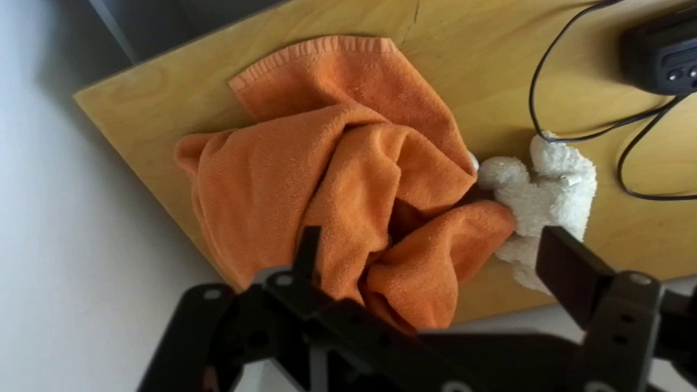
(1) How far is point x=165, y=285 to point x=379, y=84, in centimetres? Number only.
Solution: 38.0
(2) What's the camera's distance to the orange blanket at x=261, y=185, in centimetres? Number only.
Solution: 34.2
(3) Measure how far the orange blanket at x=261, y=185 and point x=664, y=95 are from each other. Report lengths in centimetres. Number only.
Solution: 35.1
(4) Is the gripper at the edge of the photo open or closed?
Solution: The gripper appears to be open, with its two fingers spread apart.
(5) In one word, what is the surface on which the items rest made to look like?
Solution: Wood
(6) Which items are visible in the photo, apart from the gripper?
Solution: An orange cloth, a white plush toy, a black device and black cables on a wooden surface.
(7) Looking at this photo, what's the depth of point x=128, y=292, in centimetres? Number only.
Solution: 46.2
